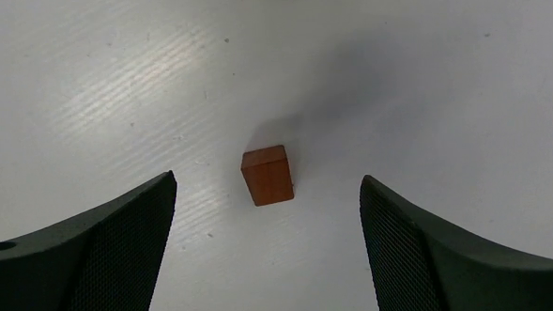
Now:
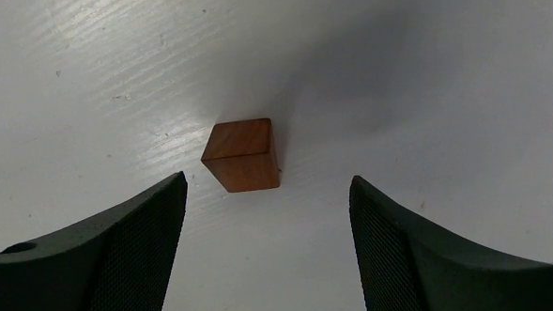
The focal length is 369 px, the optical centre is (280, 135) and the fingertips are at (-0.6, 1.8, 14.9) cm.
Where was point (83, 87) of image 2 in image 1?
[149, 133]
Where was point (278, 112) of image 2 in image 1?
[289, 141]
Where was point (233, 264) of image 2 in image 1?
[261, 269]
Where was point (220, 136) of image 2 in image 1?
[250, 157]
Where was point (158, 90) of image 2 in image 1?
[203, 131]
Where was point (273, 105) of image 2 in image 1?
[285, 136]
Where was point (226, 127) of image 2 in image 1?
[253, 153]
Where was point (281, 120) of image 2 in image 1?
[292, 147]
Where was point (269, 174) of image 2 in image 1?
[287, 184]
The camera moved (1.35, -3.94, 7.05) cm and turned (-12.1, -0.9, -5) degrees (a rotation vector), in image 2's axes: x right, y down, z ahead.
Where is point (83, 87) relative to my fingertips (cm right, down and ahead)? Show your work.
Same point in image 1: (149, 133)
Lens distortion: small
Without the rotation = (149, 133) rotated by (12.1, 0.9, 5) degrees = (156, 43)
Disparity in x = 156 − 83 = 73 px
Pixels from centre = 156 − 280 = -124 px
Depth = (focal length × move right − pixels from centre × move ahead) / disparity = (369 × 1.35 − (-124) × 7.05) / 73 = (498.15 − (-874.2)) / 73 = 1372.35 / 73 = 18.8 cm
Right of the camera ≈ -10.2 cm
Down from the camera ≈ -2.5 cm
Offset = (right, down, depth) − fingertips = (-10.2, -2.5, 18.8) − (-0.6, 1.8, 14.9) = (-9.6, -4.3, 3.9) cm
Would closing now pinch that exact spot? no
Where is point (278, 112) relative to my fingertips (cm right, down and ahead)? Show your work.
Same point in image 1: (289, 141)
Lens distortion: small
Without the rotation = (289, 141) rotated by (12.1, 0.9, 5) degrees = (298, 63)
Disparity in y = 63 − 112 = -49 px
Pixels from centre = 63 − 135 = -72 px
Depth = (focal length × move down − pixels from centre × move ahead) / disparity = (369 × (-3.94) − (-72) × 7.05) / (-49) = (-1453.86 − (-507.6)) / (-49) = -946.26 / (-49) = 19.3 cm
Right of the camera = (x − centre x) × depth / focal length = (278 − 280) × 19.3 / 369 = -0.1 cm
Down from the camera = (y − centre y) × depth / focal length = (112 − 135) × 19.3 / 369 = -1.2 cm
Offset = (right, down, depth) − fingertips = (-0.1, -1.2, 19.3) − (-0.6, 1.8, 14.9) = (0.5, -3.0, 4.4) cm
Would closing now pinch that exact spot? no
